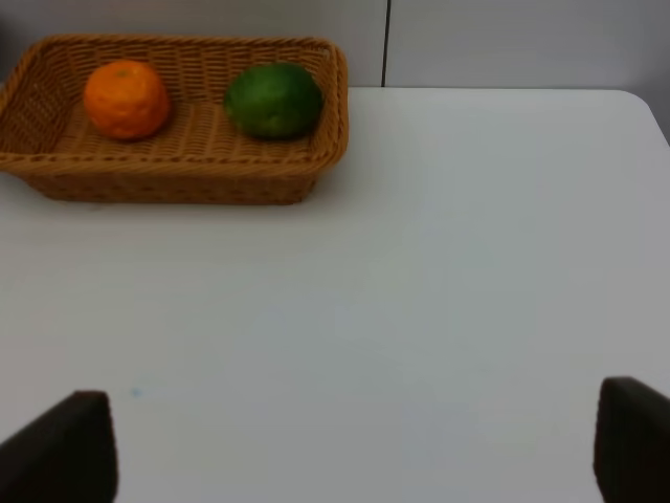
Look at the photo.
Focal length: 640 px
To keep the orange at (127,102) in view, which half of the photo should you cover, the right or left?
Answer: right
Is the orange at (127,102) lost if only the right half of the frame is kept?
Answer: yes
